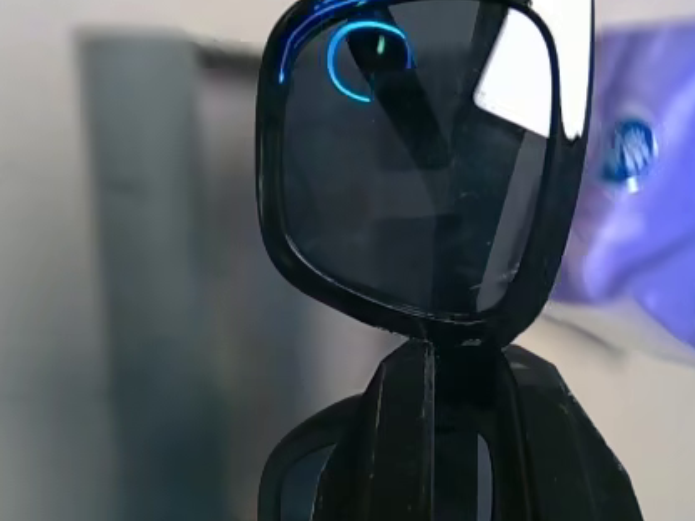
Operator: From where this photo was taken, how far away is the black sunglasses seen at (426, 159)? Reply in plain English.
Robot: Maybe 11.0 centimeters.
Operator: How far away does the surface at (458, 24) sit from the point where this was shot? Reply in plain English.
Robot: 10.5 centimeters.
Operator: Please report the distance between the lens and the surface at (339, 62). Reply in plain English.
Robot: Somewhere near 10.9 centimeters.
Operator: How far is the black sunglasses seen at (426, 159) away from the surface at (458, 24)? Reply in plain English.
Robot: About 2.1 centimeters, straight-line.
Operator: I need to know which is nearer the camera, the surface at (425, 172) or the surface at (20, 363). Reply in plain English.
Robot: I'd say the surface at (425, 172).
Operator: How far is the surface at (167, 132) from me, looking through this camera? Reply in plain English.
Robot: The surface at (167, 132) sits about 15.3 centimeters away.
